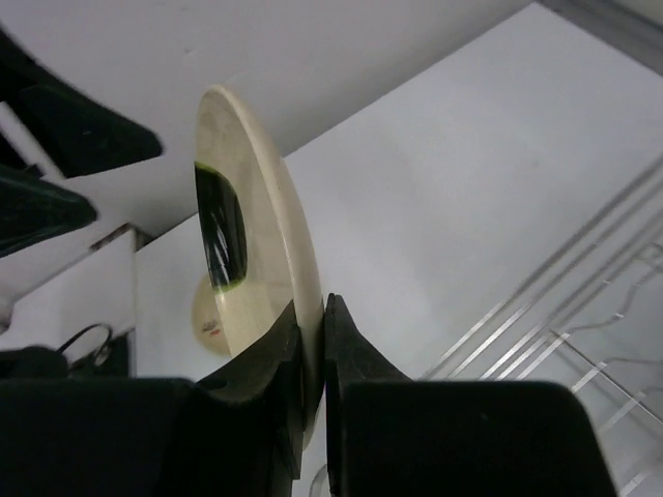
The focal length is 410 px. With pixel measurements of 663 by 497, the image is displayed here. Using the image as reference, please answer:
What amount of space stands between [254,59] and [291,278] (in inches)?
19.98

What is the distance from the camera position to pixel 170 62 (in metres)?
0.515

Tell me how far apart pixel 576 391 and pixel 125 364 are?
0.516m

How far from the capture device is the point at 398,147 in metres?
0.521

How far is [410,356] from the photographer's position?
0.387 m

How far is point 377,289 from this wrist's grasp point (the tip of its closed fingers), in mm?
293

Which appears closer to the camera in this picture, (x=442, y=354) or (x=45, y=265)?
(x=442, y=354)

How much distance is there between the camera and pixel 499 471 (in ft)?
0.096

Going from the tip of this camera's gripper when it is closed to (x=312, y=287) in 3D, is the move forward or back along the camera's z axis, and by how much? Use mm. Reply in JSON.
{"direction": "back", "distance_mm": 31}

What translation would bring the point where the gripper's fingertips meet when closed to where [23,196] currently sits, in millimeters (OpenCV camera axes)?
(-129, -43, 25)

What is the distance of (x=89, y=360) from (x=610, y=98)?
720 mm

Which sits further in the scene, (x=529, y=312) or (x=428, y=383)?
(x=529, y=312)

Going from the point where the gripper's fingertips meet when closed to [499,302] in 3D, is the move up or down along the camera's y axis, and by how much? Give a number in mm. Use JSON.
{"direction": "down", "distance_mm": 28}

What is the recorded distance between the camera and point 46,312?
0.675 metres

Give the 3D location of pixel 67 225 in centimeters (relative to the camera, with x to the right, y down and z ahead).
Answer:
(-12.1, -1.2, 18.4)

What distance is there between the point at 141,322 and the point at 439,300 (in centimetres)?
41.2

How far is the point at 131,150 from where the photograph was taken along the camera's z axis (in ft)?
0.799

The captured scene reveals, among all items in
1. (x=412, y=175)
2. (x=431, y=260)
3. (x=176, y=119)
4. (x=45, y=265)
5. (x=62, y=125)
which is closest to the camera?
(x=62, y=125)

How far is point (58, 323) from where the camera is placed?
646 millimetres

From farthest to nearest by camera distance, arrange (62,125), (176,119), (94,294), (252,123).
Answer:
(94,294)
(176,119)
(62,125)
(252,123)

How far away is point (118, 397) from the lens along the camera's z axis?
3.3 cm

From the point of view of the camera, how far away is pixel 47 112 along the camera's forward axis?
22.7 centimetres

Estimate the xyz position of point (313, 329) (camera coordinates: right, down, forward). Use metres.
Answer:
(-0.005, 0.021, 0.110)

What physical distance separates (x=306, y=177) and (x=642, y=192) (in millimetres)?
380

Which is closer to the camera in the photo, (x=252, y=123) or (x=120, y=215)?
(x=252, y=123)

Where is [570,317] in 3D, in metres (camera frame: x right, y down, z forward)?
(0.200, 0.056, 0.342)

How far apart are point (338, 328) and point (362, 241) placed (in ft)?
1.220
